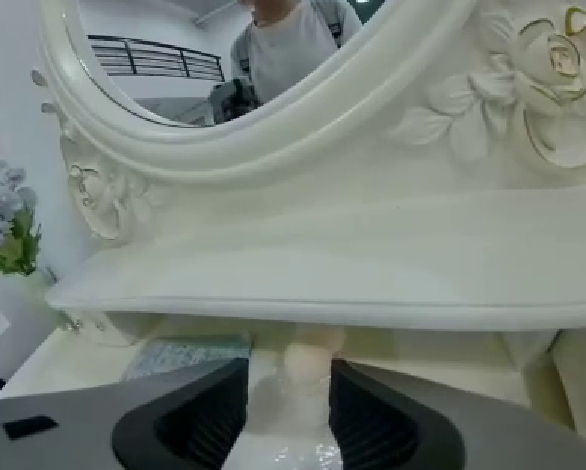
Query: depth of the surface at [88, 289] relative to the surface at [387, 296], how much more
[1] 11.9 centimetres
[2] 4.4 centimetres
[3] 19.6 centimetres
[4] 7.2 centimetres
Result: [1]
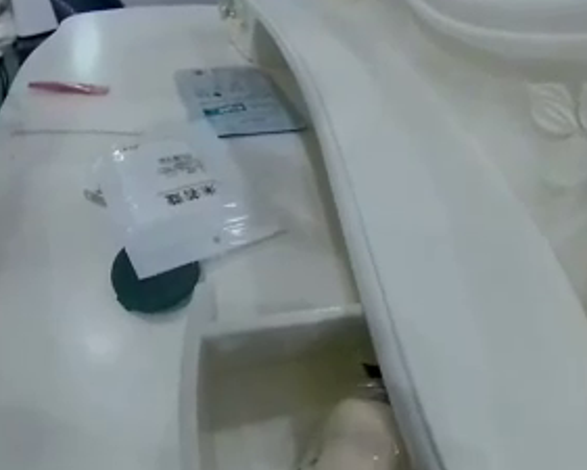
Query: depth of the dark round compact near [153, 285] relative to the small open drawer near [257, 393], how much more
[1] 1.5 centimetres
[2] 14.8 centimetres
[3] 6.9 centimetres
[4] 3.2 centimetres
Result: [4]
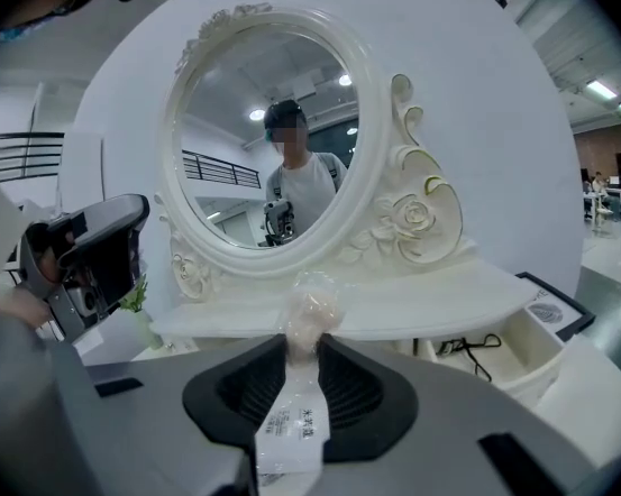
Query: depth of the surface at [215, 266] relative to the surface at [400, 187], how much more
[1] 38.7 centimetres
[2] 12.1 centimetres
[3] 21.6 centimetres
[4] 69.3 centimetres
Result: [2]
